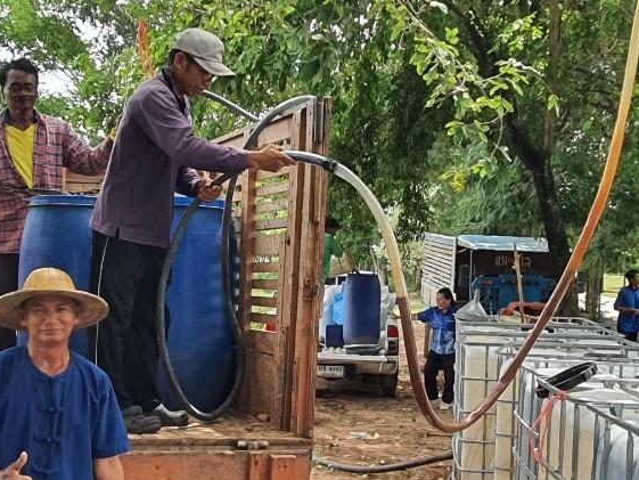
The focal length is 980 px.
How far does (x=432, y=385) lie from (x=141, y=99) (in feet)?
31.4

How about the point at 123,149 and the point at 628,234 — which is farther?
the point at 628,234

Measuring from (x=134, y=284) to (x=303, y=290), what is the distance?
0.76 meters

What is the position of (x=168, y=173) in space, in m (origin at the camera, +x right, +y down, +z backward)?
(-0.65, -0.28, -4.23)

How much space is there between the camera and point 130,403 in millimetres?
4209

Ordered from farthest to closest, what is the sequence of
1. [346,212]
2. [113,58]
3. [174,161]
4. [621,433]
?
[113,58], [346,212], [174,161], [621,433]

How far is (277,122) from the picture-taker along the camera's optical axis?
4.56 metres

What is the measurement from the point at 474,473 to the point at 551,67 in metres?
6.03

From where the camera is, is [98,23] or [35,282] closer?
[35,282]

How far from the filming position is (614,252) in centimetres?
2069

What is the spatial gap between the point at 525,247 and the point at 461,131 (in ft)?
25.1

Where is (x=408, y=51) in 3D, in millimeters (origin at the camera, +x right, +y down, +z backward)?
(1042, -2197, -11483)

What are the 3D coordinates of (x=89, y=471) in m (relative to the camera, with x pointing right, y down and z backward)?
(-0.81, 0.81, -3.43)

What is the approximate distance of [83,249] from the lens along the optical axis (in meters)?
4.54

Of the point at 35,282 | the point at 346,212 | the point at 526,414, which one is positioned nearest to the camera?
the point at 35,282

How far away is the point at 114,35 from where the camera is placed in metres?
21.2

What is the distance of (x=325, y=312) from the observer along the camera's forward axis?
14.9 m

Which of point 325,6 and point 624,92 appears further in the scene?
point 325,6

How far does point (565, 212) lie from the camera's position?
16.9m

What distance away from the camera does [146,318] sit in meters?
4.27

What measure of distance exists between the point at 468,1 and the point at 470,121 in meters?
1.98

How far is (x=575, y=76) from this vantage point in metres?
12.9

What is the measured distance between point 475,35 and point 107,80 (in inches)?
328
